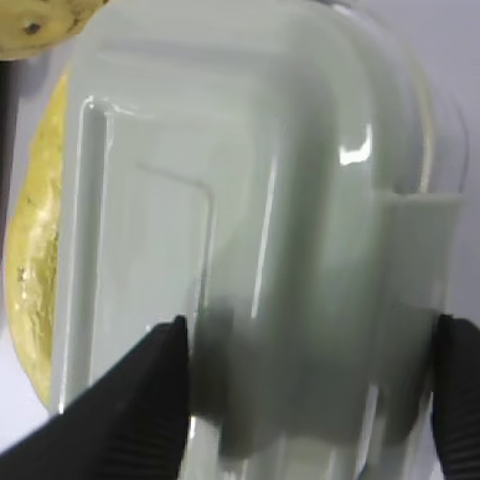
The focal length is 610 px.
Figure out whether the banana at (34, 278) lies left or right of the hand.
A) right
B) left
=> B
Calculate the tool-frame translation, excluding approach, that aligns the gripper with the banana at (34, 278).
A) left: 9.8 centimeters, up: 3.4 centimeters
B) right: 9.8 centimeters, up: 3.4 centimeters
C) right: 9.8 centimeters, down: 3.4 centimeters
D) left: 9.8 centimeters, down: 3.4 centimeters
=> D
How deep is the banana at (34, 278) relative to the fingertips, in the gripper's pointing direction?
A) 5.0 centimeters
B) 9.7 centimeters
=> B
